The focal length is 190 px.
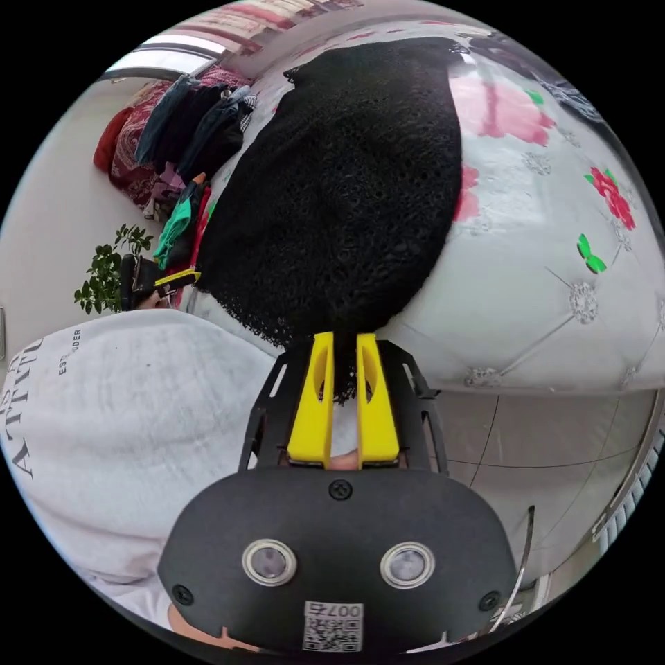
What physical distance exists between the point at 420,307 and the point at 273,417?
138mm

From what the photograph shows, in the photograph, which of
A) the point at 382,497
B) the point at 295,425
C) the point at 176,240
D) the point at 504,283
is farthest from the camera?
the point at 176,240

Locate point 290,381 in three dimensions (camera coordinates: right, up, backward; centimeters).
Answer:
(-2.0, -1.9, -8.6)

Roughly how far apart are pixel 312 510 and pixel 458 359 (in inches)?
6.05

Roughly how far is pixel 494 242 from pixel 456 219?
0.038 metres

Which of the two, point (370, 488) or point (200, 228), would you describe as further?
point (200, 228)

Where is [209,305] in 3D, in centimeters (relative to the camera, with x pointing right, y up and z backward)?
(-28.1, 8.0, -38.3)

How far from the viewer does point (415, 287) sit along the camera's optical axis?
14.9cm

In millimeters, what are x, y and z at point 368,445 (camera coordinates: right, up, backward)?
(12, -36, -62)

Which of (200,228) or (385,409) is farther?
(200,228)

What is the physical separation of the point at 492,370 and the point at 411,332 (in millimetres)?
77

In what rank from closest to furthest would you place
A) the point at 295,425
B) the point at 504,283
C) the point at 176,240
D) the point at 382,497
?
the point at 382,497 < the point at 295,425 < the point at 504,283 < the point at 176,240

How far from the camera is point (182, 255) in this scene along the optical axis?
47.7 cm

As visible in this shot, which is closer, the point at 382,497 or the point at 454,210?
the point at 382,497

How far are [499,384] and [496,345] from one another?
3.9 cm

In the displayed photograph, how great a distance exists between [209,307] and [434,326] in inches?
17.26

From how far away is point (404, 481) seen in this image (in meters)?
0.045

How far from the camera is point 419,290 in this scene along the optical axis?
15.2 cm

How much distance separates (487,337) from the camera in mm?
125

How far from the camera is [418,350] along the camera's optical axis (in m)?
0.158

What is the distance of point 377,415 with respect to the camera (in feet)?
0.232

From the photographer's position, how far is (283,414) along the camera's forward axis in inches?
2.84

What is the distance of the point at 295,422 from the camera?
0.228 ft
